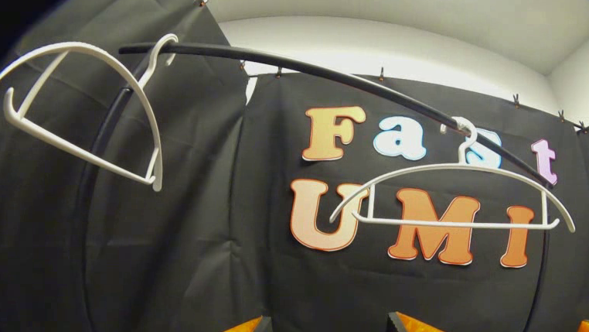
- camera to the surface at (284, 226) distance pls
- 100.9 cm
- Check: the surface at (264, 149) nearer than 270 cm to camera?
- yes
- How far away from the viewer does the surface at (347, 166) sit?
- 102.2 cm
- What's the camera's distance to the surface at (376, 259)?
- 82.1 cm
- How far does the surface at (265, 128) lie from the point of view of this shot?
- 122.9 cm
